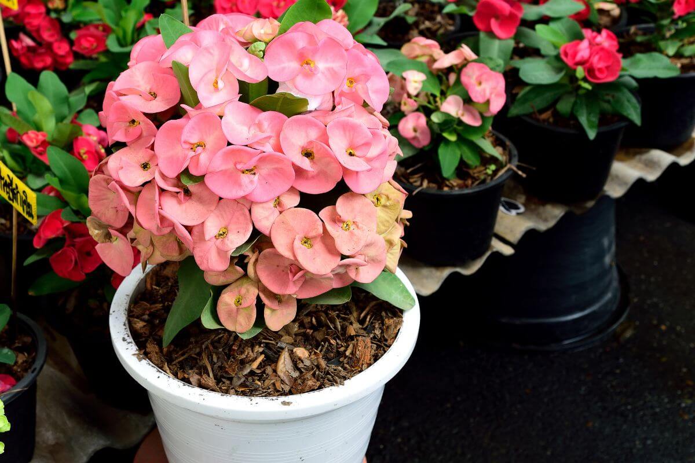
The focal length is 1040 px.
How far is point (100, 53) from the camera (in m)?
1.18
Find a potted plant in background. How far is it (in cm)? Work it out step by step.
Location: (449, 148)
Edges: (434, 41), (459, 262)
Size in pixels = sqrt((459 - 434)^2 + (262 - 41)^2) = 222 px
Physical size ≈ 21.7 cm
Distance = focal length * physical size / size in pixels = 1040 * 21.7 / 222 = 101.7 cm
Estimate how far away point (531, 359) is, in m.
1.28
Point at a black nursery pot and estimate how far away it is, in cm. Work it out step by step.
Location: (454, 220)
Edges: (409, 254), (515, 163)
Size in pixels = sqrt((515 - 409)^2 + (254 - 163)^2) = 140 px
Physical size ≈ 13.8 cm
Distance = focal length * physical size / size in pixels = 1040 * 13.8 / 140 = 102.5 cm
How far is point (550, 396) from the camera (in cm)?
122.2
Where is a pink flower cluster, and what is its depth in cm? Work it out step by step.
Location: (251, 166)
Edges: (107, 132), (404, 197)
Size in pixels = sqrt((404 - 107)^2 + (197 - 132)^2) = 304 px
Physical size ≈ 21.3 cm
Distance = focal length * physical size / size in pixels = 1040 * 21.3 / 304 = 72.9 cm
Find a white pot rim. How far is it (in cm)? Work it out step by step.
Location: (255, 404)
Edges: (121, 362), (395, 375)
Size in pixels = sqrt((395 - 121)^2 + (375 - 362)^2) = 274 px
Physical size ≈ 19.8 cm
Distance = focal length * physical size / size in pixels = 1040 * 19.8 / 274 = 75.2 cm
